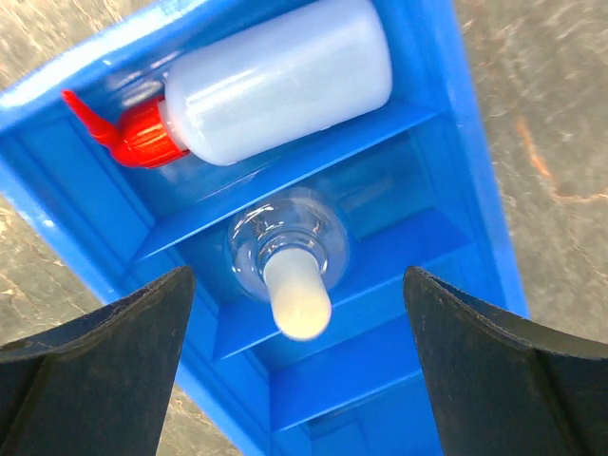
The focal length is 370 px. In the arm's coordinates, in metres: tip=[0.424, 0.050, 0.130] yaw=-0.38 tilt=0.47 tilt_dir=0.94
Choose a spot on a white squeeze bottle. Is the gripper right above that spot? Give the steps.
White squeeze bottle: pixel (307, 70)
Where the gripper would land: (285, 228)
Gap right in the picture ≈ 0.011 m
Gap up in the picture ≈ 0.077 m
Picture right, in the arm's axes = (cos(yaw), sin(yaw)) = (cos(-0.38), sin(-0.38)) = (0.929, -0.371)
Picture up, in the arm's axes = (-sin(yaw), cos(yaw)) = (0.371, 0.929)
Move = gap right * picture right + gap up * picture up = 0.011 * (0.929, -0.371) + 0.077 * (0.371, 0.929) = (0.039, 0.067) m
New position = tip + move = (0.424, 0.050) + (0.039, 0.067) = (0.463, 0.117) m
Length of the move = sqrt(0.039^2 + 0.067^2) = 0.078 m
Lined up (within 0.02 m)? 0.078 >= 0.02, so no
